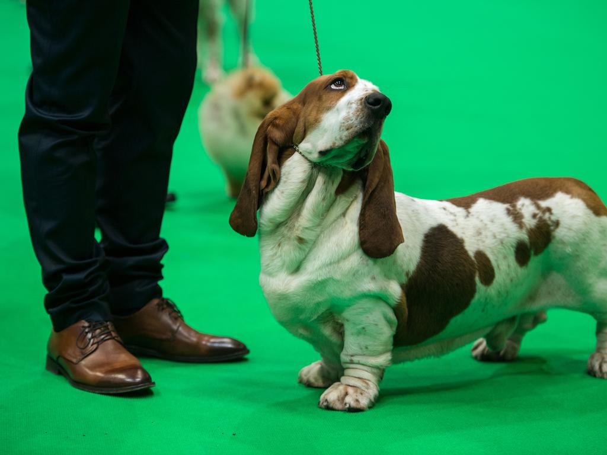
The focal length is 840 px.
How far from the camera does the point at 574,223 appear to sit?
8.61 ft

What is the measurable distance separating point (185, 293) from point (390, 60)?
514 cm

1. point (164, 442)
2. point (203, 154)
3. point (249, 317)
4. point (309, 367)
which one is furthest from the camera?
point (203, 154)

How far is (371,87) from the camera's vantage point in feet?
7.50

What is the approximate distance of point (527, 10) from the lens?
8.66 m

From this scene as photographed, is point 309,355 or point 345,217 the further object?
point 309,355

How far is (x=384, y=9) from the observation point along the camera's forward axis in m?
9.58

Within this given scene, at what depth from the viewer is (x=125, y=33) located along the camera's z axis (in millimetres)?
2678

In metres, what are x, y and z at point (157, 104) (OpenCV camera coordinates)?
(-0.47, -0.40, 2.75)

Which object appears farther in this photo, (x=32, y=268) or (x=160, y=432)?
(x=32, y=268)

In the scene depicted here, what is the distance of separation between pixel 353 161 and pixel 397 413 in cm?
71

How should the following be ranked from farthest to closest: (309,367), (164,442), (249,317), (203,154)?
(203,154)
(249,317)
(309,367)
(164,442)

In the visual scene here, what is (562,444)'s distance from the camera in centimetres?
213

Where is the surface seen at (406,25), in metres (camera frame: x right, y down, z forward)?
(1.12, -2.20, 9.14)

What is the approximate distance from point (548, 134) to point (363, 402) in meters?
4.53

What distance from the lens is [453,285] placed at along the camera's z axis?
8.17ft

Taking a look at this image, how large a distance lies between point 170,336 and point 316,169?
895mm

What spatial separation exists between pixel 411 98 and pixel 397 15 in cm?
243

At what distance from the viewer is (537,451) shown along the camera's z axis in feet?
6.86

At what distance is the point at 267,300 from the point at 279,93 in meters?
2.92

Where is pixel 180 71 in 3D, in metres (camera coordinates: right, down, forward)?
(-0.40, -0.51, 2.75)

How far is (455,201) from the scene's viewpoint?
105 inches

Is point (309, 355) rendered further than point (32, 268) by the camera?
No
